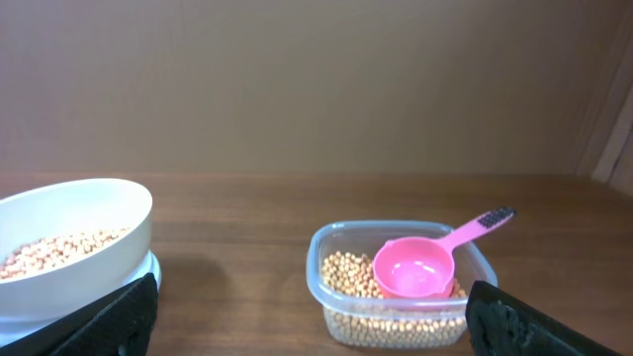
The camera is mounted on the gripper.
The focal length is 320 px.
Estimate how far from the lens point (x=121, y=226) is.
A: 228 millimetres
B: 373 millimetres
B: 373 millimetres
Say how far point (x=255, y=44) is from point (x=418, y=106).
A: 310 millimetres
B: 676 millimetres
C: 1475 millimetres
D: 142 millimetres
A: 310 millimetres
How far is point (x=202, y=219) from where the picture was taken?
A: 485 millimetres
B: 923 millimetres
A: 485 millimetres
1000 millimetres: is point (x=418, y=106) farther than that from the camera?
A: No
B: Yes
A: No
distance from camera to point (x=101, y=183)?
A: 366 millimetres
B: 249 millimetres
A: 366 millimetres
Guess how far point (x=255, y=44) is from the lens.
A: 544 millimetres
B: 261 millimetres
A: 544 millimetres
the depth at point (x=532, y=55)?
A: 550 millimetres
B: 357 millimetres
A: 550 millimetres
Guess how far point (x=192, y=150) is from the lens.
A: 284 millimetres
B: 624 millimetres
B: 624 millimetres
